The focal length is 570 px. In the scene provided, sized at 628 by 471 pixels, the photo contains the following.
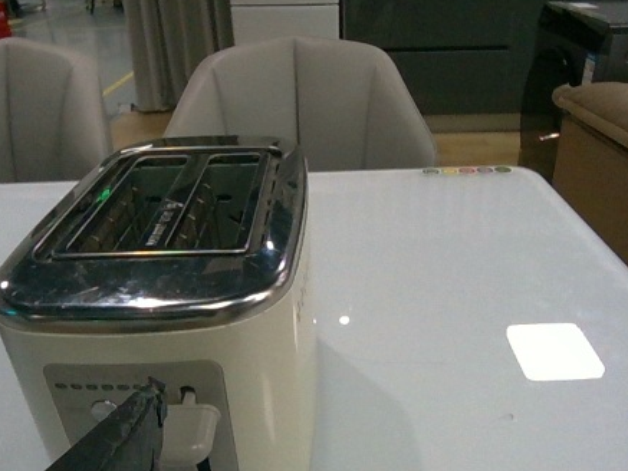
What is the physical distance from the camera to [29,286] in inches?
10.59

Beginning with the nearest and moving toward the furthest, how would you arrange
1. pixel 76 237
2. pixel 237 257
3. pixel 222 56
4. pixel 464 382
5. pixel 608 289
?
1. pixel 237 257
2. pixel 76 237
3. pixel 464 382
4. pixel 608 289
5. pixel 222 56

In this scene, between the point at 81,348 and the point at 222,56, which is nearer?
the point at 81,348

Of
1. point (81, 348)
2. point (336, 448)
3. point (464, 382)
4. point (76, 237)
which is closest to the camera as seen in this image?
point (81, 348)

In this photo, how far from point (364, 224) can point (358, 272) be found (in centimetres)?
11.2

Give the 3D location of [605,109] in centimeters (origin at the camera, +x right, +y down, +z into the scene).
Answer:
(77.6, -33.5, 150.6)

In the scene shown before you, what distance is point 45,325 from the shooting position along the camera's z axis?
0.253m

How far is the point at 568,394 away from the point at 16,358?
40.2 cm

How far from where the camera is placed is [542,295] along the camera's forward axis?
1.904ft

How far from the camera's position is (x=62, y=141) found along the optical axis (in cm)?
102.8

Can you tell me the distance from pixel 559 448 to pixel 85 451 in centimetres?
41.2

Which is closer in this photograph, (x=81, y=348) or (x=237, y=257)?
(x=81, y=348)

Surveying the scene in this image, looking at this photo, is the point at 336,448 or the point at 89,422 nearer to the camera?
the point at 89,422

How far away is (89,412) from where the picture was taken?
27.3 cm

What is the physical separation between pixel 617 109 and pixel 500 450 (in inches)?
52.47

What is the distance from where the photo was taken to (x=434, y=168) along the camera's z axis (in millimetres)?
877

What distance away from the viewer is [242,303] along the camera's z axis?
258 millimetres

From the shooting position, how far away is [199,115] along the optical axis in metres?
0.995

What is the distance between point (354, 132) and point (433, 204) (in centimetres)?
32.0

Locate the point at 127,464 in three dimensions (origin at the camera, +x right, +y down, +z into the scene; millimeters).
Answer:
(-27, 34, 83)

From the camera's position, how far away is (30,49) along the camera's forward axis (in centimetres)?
107.3

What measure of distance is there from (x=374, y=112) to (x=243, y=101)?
0.774 feet

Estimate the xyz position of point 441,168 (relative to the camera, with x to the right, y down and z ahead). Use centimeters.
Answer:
(19.6, -10.2, 87.7)
